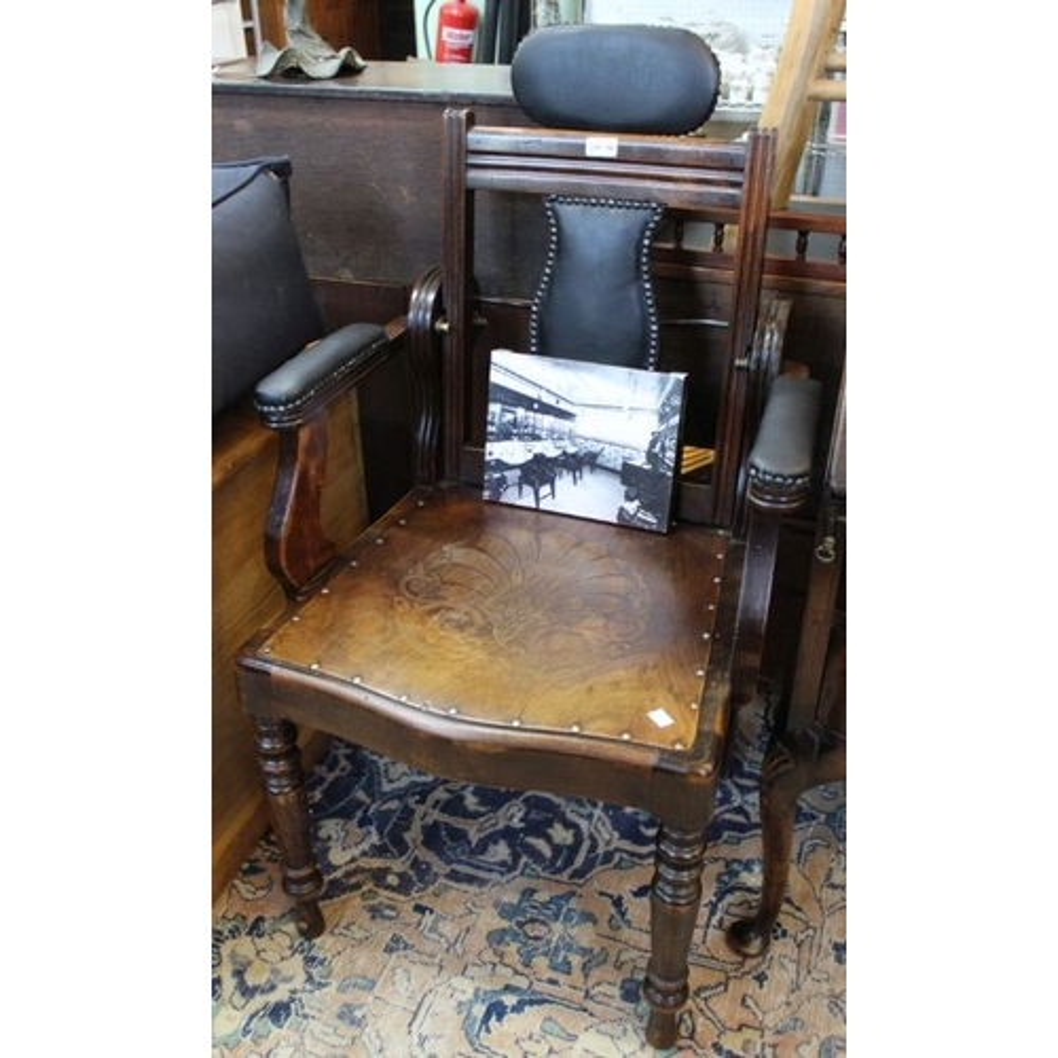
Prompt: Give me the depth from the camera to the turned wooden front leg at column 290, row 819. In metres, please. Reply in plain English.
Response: Approximately 1.92 m.

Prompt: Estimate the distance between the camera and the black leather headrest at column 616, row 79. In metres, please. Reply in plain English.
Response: About 1.91 m.

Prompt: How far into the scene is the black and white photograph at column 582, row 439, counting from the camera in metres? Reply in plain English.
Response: About 2.06 m from the camera.

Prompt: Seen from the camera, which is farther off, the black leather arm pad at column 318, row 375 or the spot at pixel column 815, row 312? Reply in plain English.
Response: Farther: the spot at pixel column 815, row 312

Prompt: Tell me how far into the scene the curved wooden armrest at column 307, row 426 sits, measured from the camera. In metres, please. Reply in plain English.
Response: Looks like 1.88 m.

